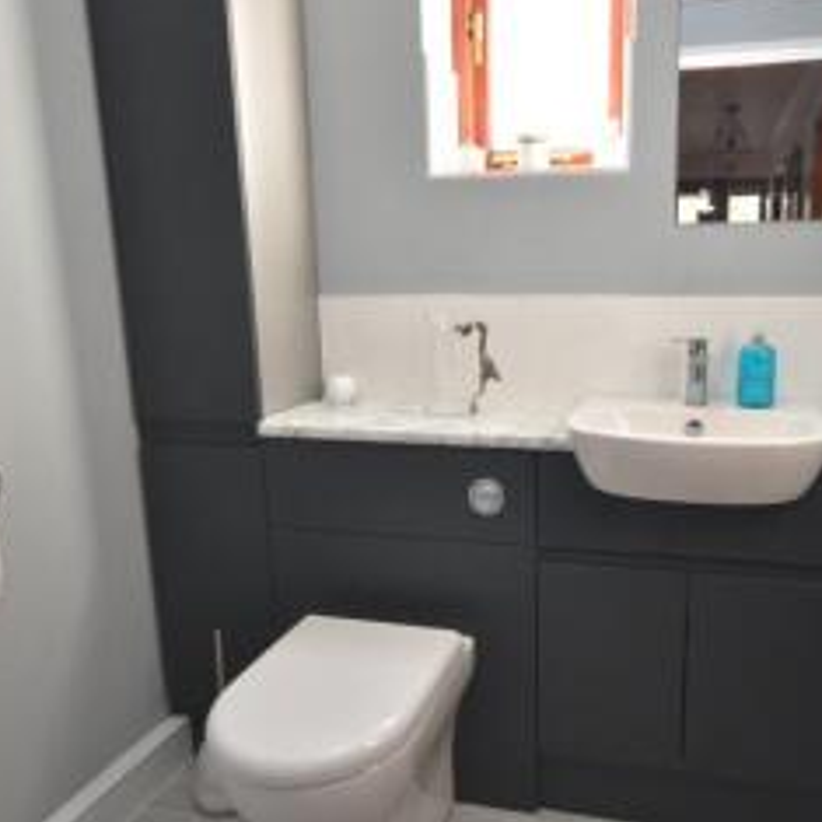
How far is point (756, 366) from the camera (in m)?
1.493
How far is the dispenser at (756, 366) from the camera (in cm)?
151.8
